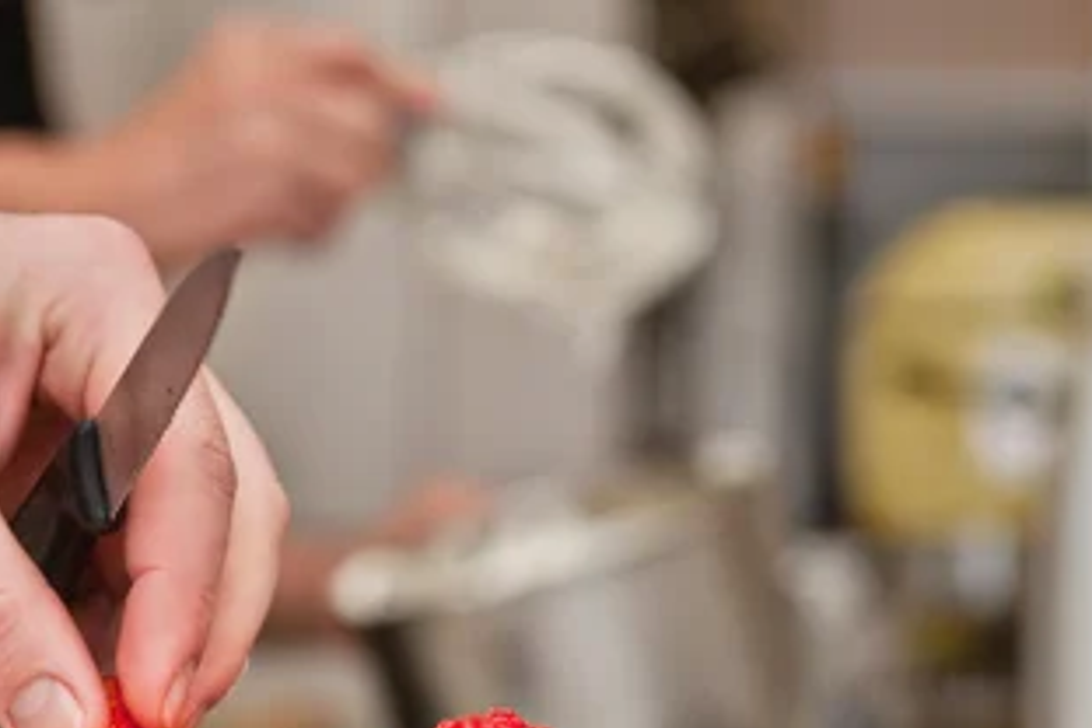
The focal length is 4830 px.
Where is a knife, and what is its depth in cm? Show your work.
Location: (124, 432)
Opposite edges: (40, 568), (232, 250)
Size in the image = √((232 - 40)² + (568 - 250)²) = 371 px
Physical size ≈ 7.4 cm
Depth = focal length × physical size / size in the image = 4830 × 7.4 / 371 = 96.3 cm
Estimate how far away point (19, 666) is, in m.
0.919
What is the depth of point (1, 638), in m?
0.919
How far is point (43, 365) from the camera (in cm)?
99.2
